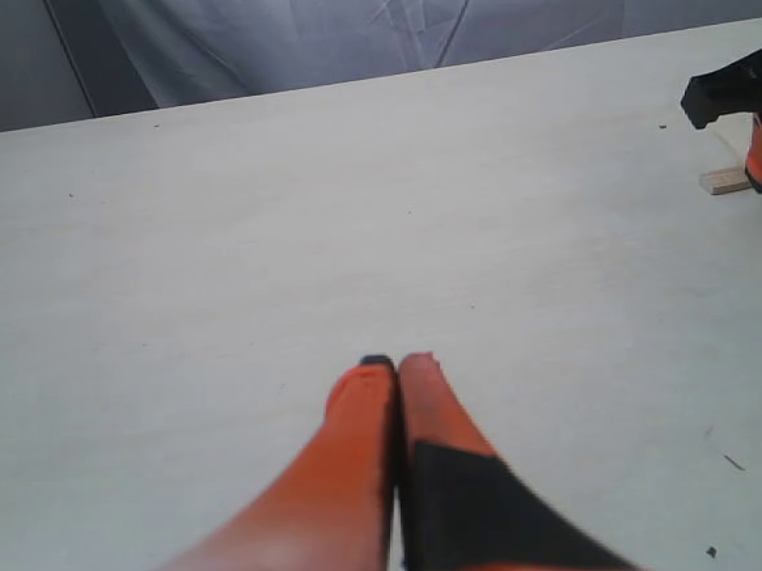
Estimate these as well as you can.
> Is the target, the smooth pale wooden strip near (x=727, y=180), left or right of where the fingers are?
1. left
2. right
2.
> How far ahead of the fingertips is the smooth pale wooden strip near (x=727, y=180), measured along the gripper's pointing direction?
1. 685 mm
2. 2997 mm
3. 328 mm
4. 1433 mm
3.
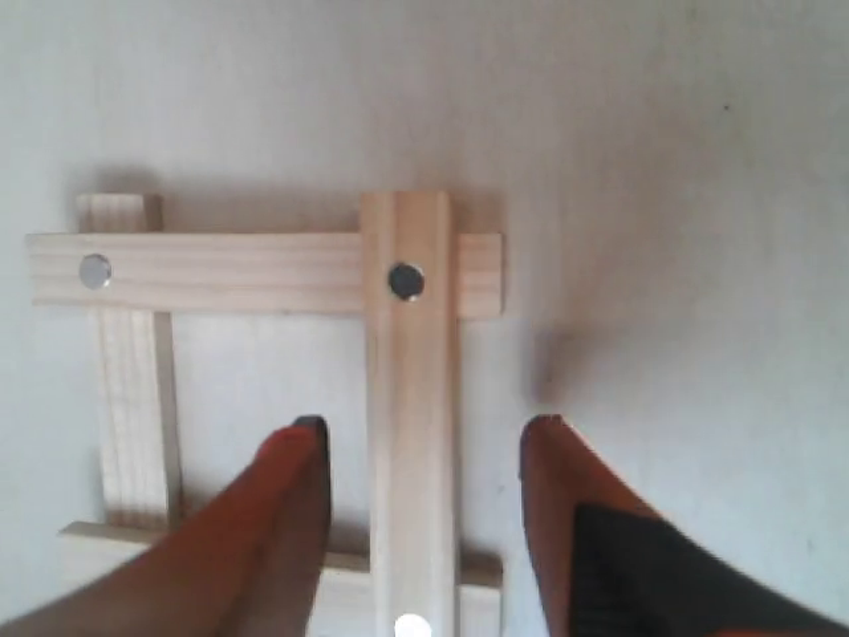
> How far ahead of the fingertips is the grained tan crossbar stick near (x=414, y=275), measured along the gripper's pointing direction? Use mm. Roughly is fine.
15 mm
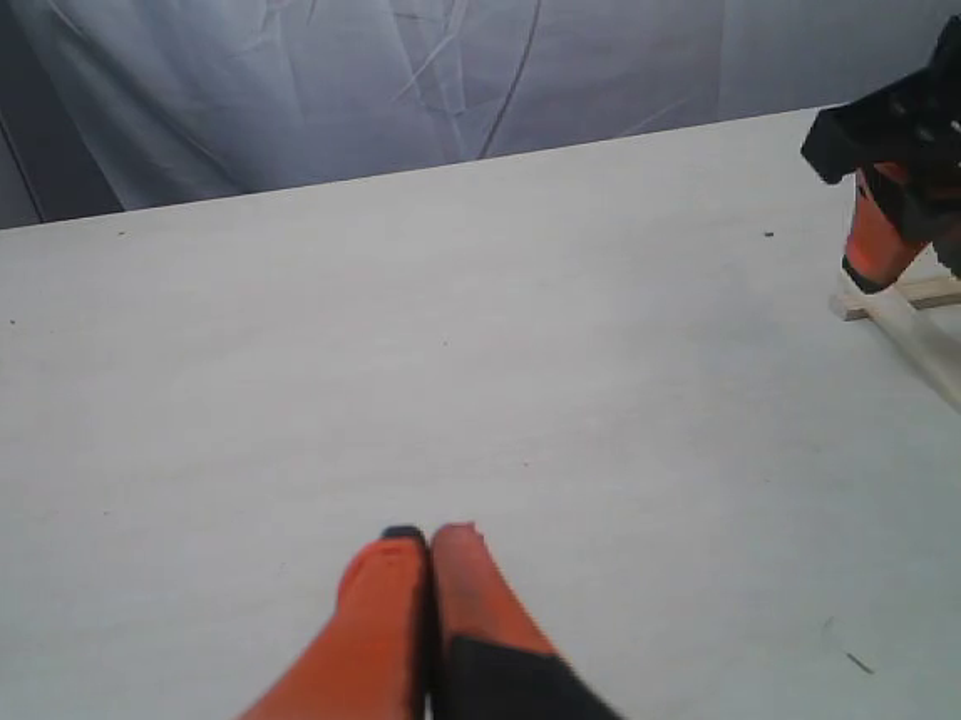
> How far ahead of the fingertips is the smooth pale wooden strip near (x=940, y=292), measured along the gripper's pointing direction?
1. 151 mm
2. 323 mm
2.
